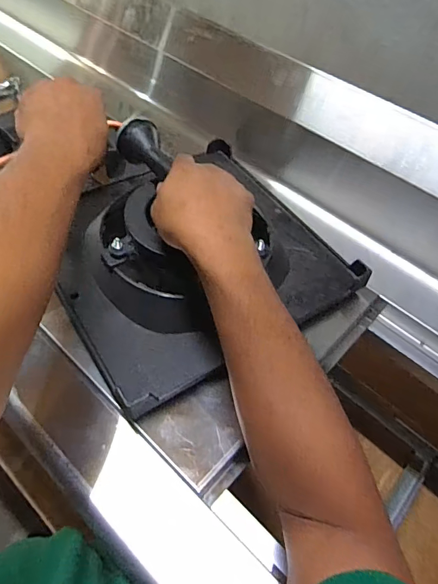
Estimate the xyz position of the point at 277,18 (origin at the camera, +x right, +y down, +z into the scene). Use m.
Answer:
(0.170, -0.797, 1.242)

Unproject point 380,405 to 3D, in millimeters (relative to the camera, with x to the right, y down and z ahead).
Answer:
(282, 198, 745)

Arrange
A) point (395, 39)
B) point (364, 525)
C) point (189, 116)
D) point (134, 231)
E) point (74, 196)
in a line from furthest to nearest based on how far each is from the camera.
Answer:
point (395, 39), point (189, 116), point (134, 231), point (74, 196), point (364, 525)

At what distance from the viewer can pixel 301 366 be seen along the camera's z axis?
1.079ft

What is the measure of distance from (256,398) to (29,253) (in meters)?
0.19

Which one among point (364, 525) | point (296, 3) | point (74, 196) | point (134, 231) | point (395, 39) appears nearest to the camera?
point (364, 525)

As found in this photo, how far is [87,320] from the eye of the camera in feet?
1.42

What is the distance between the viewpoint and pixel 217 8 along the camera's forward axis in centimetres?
132.9

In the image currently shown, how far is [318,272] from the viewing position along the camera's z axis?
49.2cm

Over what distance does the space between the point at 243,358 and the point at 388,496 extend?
493mm

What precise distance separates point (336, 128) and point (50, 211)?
1.194 ft

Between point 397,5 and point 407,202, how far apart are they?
2.055ft

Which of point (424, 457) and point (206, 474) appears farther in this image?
point (424, 457)

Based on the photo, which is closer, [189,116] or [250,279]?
[250,279]

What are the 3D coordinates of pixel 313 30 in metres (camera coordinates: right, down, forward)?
(0.265, -0.735, 1.198)

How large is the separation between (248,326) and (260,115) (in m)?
0.41

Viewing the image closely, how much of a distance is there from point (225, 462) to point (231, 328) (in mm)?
124

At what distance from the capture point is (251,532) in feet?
1.30

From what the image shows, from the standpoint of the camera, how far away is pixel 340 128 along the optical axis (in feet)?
1.68

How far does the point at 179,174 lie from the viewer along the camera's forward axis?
389mm

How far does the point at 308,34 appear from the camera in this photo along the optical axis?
3.981 feet

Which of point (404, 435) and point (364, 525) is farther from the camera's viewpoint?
point (404, 435)

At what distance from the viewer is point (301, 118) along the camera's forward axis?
53.2 cm
